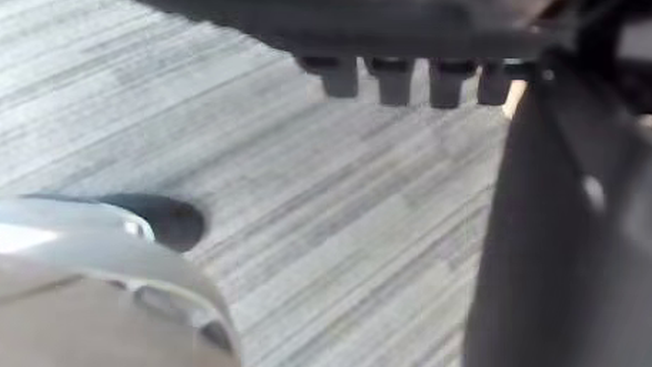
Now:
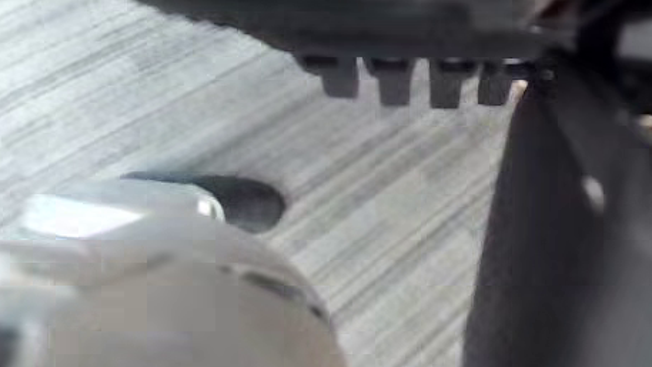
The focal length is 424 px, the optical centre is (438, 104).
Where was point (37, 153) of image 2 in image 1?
[9, 164]
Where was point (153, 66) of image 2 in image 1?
[136, 80]
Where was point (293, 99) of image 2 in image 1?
[277, 117]
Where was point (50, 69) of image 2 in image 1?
[31, 79]
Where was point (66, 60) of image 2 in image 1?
[48, 71]
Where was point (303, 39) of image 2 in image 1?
on the gripper
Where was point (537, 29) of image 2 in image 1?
on the gripper
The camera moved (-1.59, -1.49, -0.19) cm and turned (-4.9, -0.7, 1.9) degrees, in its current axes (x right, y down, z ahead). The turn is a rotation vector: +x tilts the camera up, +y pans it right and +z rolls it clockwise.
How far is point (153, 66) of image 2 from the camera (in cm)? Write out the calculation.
Same point in image 1: (136, 80)
Lens distortion: small
Without the rotation = (136, 80) rotated by (4.9, 0.7, -1.9) degrees = (140, 54)
Shift in x = 140 − 153 = -13 px
Pixels from centre = 140 − 438 = -298 px
Depth = (focal length × move right − pixels from centre × move ahead) ÷ shift = (424 × (-1.59) − (-298) × (-0.19)) ÷ (-13) = (-674.16 − 56.62) ÷ (-13) = -730.78 ÷ (-13) = 56.2 cm
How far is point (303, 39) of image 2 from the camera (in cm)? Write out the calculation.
Same point in image 1: it moves with the camera, so can't triangulate
Depth by eye ≈ 7.3 cm
